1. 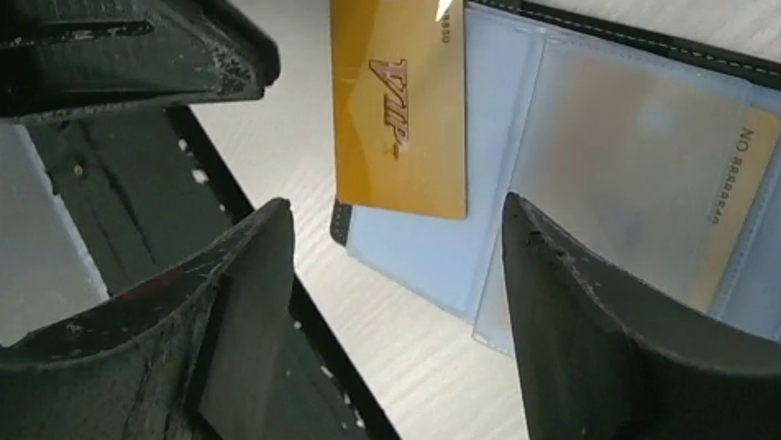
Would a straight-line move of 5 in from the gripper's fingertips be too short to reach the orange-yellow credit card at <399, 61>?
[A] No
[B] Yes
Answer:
[A]
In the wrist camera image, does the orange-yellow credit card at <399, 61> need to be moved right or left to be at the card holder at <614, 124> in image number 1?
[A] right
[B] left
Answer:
[A]
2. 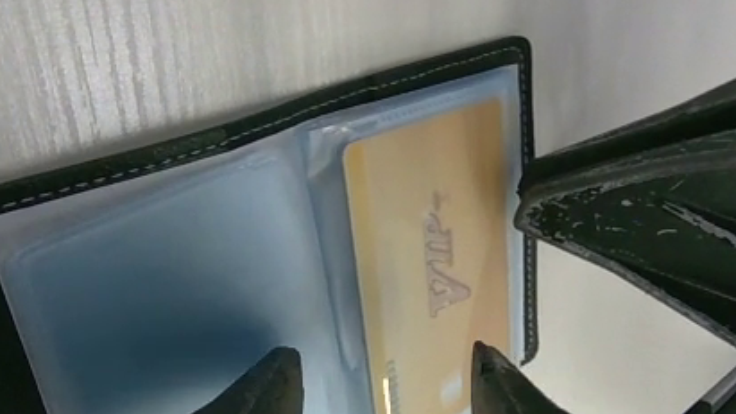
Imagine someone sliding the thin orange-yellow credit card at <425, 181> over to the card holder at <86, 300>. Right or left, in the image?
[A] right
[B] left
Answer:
[B]
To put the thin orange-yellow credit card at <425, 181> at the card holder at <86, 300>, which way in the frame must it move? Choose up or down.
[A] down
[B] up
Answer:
[A]
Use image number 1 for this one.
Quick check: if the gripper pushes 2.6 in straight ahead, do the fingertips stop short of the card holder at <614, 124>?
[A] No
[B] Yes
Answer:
[A]
